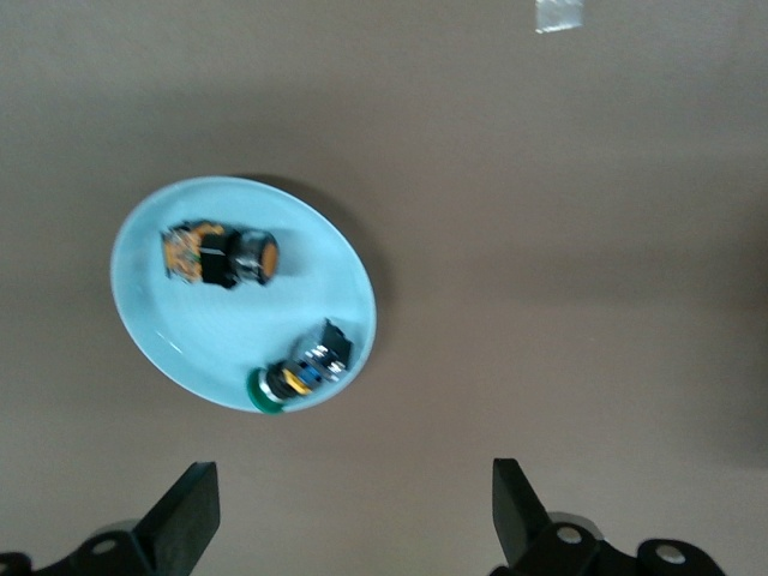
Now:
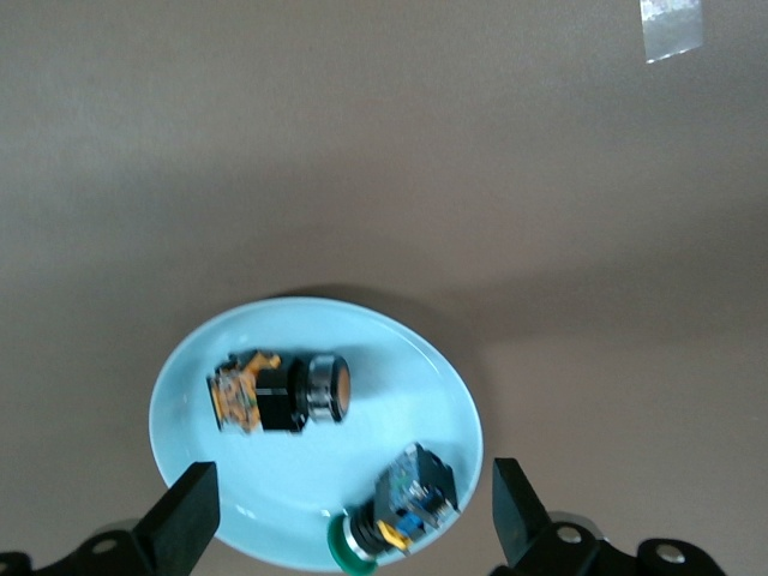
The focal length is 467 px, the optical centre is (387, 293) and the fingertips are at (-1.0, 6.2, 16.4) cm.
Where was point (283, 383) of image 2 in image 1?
[222, 246]
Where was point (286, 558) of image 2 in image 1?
[212, 395]
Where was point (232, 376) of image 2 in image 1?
[182, 234]
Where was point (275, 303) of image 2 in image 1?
[222, 179]
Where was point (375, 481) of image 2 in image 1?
[289, 345]
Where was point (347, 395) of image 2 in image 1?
[273, 267]
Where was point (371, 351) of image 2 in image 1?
[298, 235]
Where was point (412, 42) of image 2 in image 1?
out of view
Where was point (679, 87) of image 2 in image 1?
[560, 55]
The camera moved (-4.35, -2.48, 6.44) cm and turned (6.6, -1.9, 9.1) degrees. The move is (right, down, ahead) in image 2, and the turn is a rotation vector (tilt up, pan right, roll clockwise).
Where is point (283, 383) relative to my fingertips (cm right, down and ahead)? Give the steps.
Same point in image 1: (222, 246)
Lens distortion: small
Corrected for the turn = (222, 246) rotated by (-6.6, 1.9, -9.1) degrees = (238, 325)
Shift in y = 325 - 383 = -58 px
Pixels from centre = 325 - 293 = 32 px
Depth = (focal length · move down - pixels from centre · move ahead) / shift = (467 · (-2.48) - 32 · 6.44) / (-58) = (-1158.16 - 206.08) / (-58) = -1364.24 / (-58) = 23.5 cm
Right of the camera = (x - centre x) · depth / focal length = (283 - 387) · 23.5 / 467 = -5.2 cm
Down from the camera = (y - centre y) · depth / focal length = (383 - 293) · 23.5 / 467 = 4.5 cm
Offset = (right, down, depth) - fingertips = (-5.2, 4.5, 23.5) - (-1.0, 6.2, 16.4) = (-4.2, -1.7, 7.1) cm
Would the fingertips close on that exact spot? no
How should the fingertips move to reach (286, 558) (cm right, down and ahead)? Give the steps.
Same point in image 1: (212, 395)
Lens distortion: small
Corrected for the turn = (212, 395) rotated by (-6.6, 1.9, -9.1) degrees = (246, 478)
Shift in y = 478 - 558 = -80 px
Pixels from centre = 478 - 293 = 185 px
Depth = (focal length · move down - pixels from centre · move ahead) / shift = (467 · (-2.48) - 185 · 6.44) / (-80) = (-1158.16 - 1191.4) / (-80) = -2349.56 / (-80) = 29.4 cm
Right of the camera ≈ -6.5 cm
Down from the camera ≈ 16.9 cm
Offset = (right, down, depth) - fingertips = (-6.5, 16.9, 29.4) - (-1.0, 6.2, 16.4) = (-5.5, 10.7, 13.0) cm
Would the fingertips close on that exact spot? no
